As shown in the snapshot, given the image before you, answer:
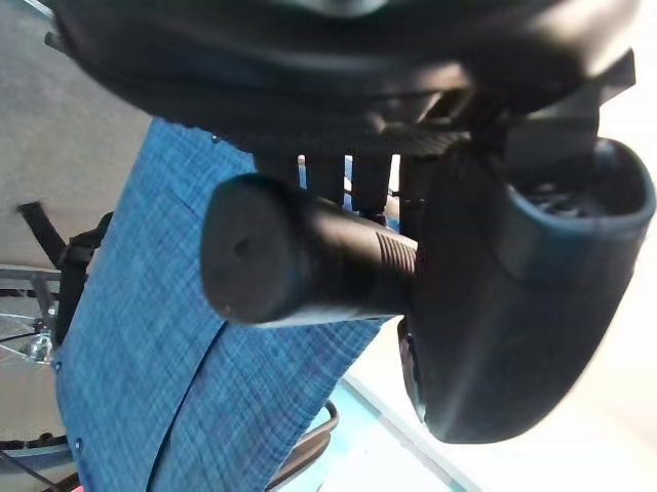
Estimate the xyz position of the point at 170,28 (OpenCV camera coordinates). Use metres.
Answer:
(-0.021, -0.028, 0.038)

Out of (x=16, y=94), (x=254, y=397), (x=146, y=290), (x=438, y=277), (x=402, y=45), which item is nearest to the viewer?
(x=402, y=45)

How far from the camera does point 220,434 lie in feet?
0.698

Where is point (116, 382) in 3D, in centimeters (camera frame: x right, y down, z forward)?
(-21.0, 11.8, 28.8)

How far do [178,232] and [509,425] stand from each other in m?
0.277

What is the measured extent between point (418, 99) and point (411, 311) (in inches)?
1.94

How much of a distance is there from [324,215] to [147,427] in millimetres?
278

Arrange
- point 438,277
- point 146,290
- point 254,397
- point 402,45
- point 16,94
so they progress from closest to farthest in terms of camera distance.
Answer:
point 402,45
point 438,277
point 254,397
point 146,290
point 16,94

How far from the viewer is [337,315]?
79 mm

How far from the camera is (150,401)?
0.829 ft

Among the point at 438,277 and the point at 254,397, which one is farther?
the point at 254,397

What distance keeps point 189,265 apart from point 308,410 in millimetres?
156

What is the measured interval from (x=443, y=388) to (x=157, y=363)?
260 millimetres

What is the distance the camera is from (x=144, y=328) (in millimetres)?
273

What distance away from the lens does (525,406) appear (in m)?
0.066

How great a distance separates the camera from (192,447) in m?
0.222

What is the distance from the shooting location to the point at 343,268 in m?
0.071

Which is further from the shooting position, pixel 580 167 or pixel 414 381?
pixel 414 381

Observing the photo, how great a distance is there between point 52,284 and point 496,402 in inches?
35.62

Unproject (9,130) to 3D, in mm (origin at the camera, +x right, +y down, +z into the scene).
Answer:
(-606, -227, 556)

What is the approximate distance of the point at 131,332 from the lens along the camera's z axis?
0.283 metres

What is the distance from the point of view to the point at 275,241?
6.0 centimetres

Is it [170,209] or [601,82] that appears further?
[170,209]
